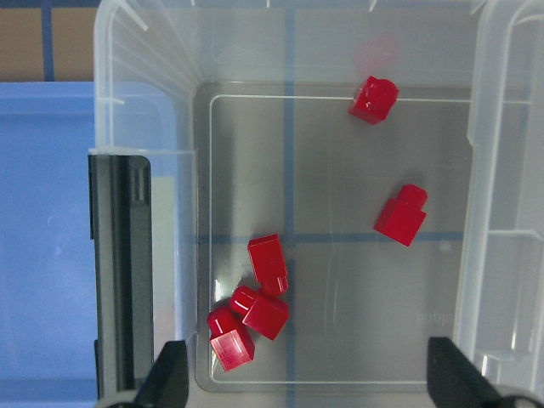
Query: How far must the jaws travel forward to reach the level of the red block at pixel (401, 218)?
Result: 8.5 in
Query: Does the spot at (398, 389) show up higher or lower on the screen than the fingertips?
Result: lower
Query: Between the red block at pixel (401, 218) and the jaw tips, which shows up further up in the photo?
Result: the red block at pixel (401, 218)
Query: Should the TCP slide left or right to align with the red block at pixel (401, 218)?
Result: right
